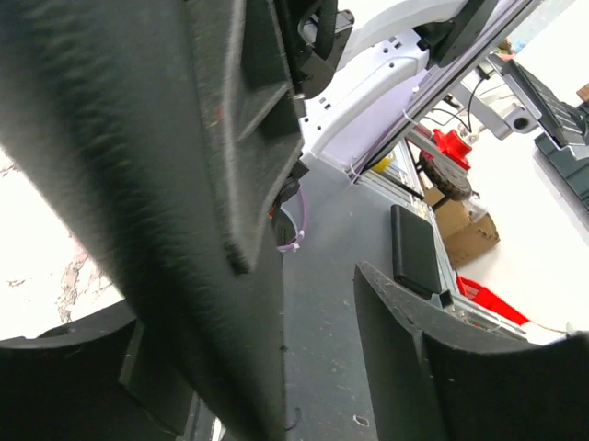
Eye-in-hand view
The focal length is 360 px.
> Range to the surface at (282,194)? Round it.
45 cm
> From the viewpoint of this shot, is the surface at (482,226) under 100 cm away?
No
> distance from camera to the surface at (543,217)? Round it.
220 cm
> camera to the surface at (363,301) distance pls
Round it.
11 cm
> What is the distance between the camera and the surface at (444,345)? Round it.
6 cm
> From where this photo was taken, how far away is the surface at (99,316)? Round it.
9 cm
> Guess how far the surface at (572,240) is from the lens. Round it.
201 cm
